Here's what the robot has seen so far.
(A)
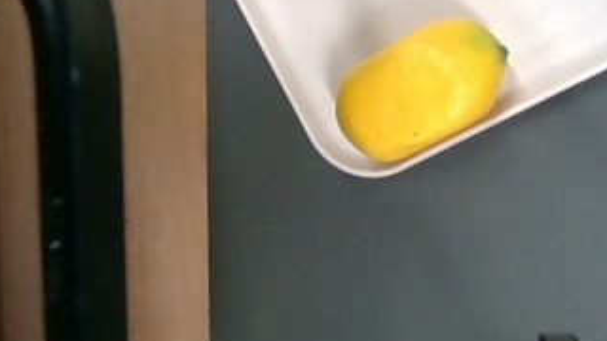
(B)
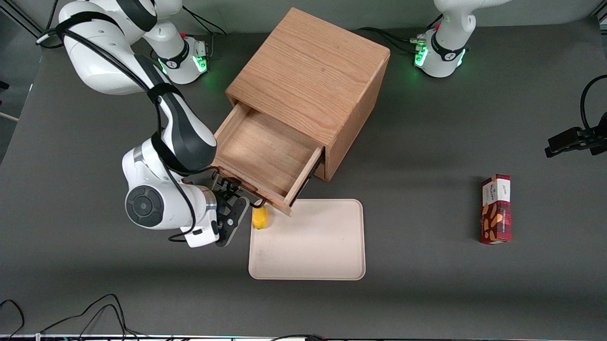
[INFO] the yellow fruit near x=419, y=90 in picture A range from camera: 31.5 centimeters.
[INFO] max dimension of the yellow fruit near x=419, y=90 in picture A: 8.1 centimeters.
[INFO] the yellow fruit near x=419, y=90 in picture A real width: 4.8 centimeters.
